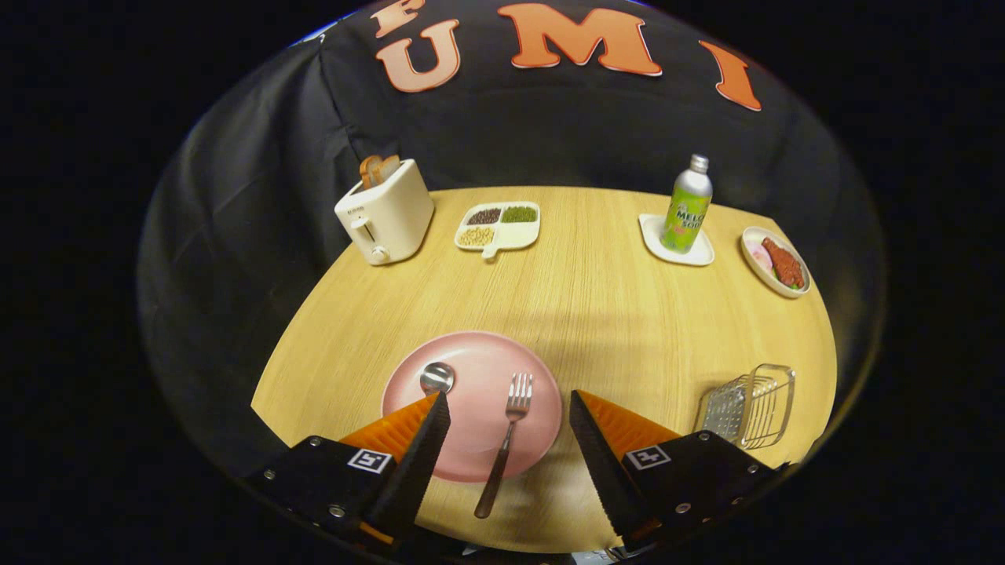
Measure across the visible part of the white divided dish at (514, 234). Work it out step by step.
Actual span ≈ 16.6 cm
Edges: (455, 233), (539, 228)
Span in pixels = √((539 - 455)² + (233 - 228)²) = 84 px
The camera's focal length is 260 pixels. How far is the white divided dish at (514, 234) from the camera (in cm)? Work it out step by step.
Distance = focal length · actual span / span in pixels = 260 · 16.6 / 84 = 51.4 cm
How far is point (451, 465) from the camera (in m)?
0.213
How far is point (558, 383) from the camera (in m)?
0.286
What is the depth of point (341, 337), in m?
0.371
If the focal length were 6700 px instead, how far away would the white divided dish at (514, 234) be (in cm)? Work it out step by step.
Distance = focal length · actual span / span in pixels = 6700 · 16.6 / 84 = 1324.0 cm
